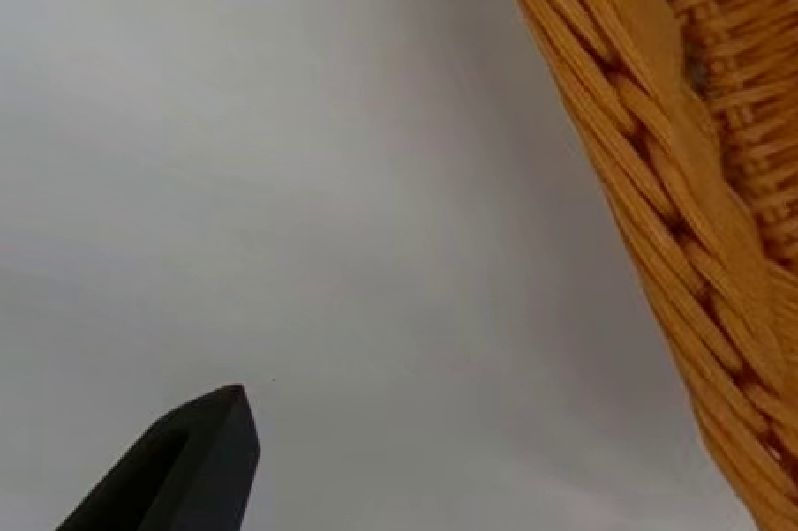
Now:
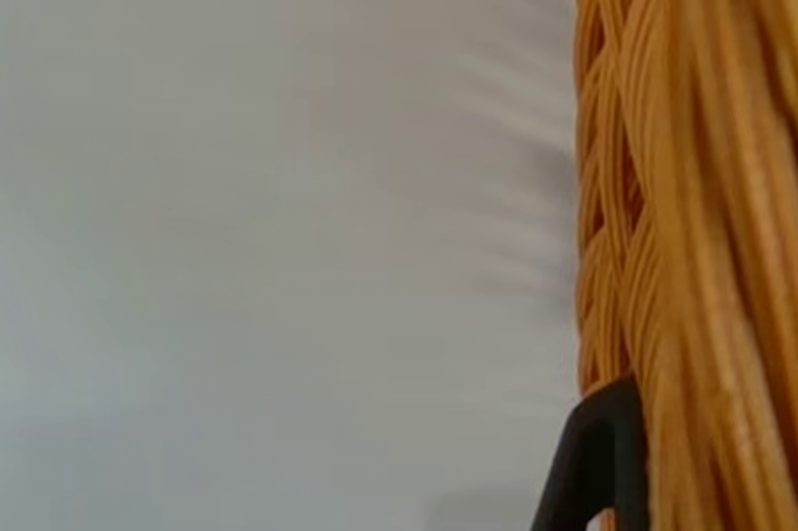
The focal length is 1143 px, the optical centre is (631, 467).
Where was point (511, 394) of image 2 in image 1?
out of view
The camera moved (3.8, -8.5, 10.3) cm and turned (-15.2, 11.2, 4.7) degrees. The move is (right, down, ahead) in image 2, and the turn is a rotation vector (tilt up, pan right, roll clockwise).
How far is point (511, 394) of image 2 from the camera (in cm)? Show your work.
Match in image 1: out of view, so can't triangulate
Estimated depth: about 18.7 cm
